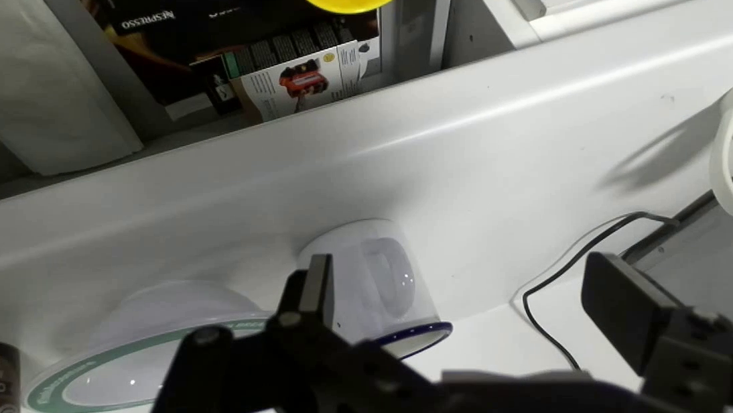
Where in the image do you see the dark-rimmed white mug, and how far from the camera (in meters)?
(370, 283), 0.276 meters

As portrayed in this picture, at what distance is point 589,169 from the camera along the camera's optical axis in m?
0.361

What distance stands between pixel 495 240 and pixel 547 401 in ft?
1.199

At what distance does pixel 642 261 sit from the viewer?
70.0cm

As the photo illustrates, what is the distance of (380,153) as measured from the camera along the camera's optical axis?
0.239m

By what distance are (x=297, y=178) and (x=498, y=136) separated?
0.387 feet

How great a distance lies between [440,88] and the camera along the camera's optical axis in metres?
0.251

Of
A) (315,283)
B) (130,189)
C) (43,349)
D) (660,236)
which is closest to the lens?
(315,283)

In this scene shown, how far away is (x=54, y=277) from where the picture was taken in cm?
23.6

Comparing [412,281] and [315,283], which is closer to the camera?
[315,283]

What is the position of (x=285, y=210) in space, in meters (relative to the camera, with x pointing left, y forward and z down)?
(0.045, 0.255, 0.002)

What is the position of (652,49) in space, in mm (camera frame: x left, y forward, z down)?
(-160, 259, -88)

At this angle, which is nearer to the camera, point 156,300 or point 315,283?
point 315,283

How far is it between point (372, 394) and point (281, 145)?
173mm

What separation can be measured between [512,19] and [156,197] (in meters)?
0.246

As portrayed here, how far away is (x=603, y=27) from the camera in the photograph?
0.268 m

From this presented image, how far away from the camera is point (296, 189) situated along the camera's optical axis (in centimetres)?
24.1

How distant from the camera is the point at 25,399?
0.241m
